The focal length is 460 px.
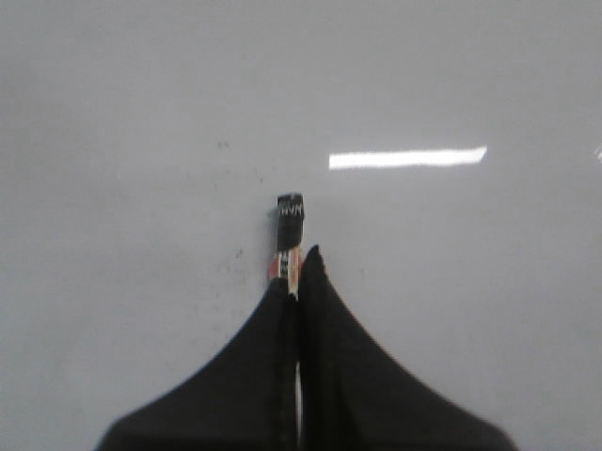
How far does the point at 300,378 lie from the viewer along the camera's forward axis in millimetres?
109

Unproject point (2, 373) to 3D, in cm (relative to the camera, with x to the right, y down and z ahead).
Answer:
(-24.8, 14.0, 38.4)

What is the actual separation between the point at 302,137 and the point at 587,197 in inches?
9.24

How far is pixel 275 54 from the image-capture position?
36.2cm

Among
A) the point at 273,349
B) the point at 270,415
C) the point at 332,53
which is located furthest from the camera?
the point at 332,53

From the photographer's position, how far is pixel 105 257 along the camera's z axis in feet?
1.231

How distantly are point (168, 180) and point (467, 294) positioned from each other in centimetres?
26.0

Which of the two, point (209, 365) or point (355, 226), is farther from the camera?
point (355, 226)

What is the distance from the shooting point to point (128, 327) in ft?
1.249

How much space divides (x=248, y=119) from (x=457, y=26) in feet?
0.584

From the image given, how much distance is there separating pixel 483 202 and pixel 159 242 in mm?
265

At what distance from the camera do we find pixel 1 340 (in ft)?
1.251

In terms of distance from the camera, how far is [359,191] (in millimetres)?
373

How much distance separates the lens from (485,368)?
0.388 meters

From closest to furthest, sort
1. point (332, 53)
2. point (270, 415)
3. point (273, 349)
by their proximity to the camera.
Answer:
1. point (270, 415)
2. point (273, 349)
3. point (332, 53)

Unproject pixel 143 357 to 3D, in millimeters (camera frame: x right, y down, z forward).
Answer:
(-131, 126, 383)

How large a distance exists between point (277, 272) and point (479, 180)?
178mm

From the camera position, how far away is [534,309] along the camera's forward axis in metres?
0.383

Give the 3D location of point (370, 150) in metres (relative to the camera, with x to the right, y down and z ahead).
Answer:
(0.055, -0.043, 0.370)

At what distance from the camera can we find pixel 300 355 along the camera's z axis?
110 mm

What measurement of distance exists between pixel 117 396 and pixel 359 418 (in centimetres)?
38.6

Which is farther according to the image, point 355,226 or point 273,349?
point 355,226

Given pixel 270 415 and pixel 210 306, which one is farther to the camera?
pixel 210 306
